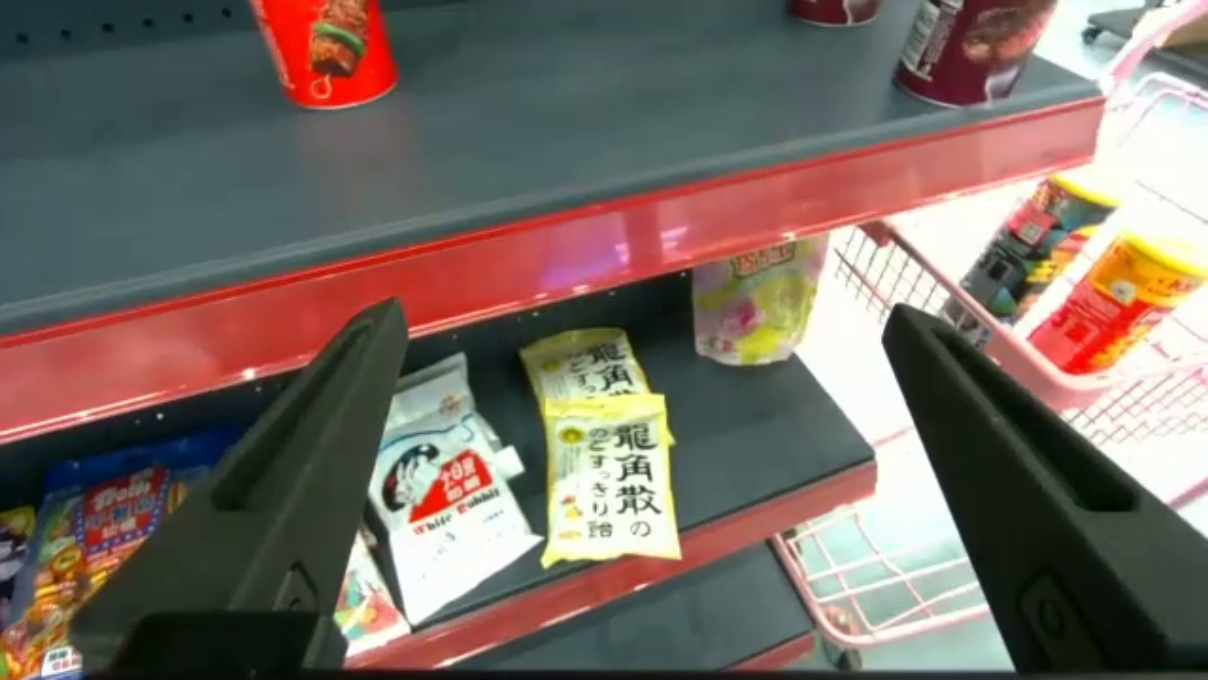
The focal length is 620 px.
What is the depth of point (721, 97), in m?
0.36
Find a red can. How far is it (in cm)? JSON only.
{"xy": [325, 34], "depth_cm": 33.7}
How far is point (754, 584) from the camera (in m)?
0.98
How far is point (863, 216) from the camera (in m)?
0.34
